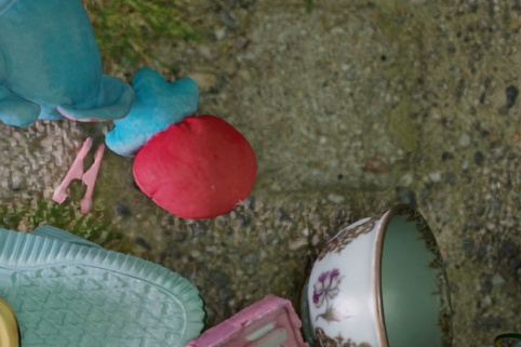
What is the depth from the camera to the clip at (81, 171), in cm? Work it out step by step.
Edge pixels: (89, 137), (60, 204)
Actual span across the line of sight: about 5.6 cm
Span in the image = sqrt((89 - 60)^2 + (204 - 137)^2) = 73 px
Focal length: about 990 px
Depth = focal length * actual span / span in the image = 990 * 5.6 / 73 = 75.9 cm
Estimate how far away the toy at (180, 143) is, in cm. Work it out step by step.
Edge pixels: (134, 73), (245, 199)
Actual span across the line of sight: about 13.0 cm
Span in the image = sqrt((245 - 134)^2 + (199 - 73)^2) = 168 px
Depth = focal length * actual span / span in the image = 990 * 13.0 / 168 = 76.6 cm
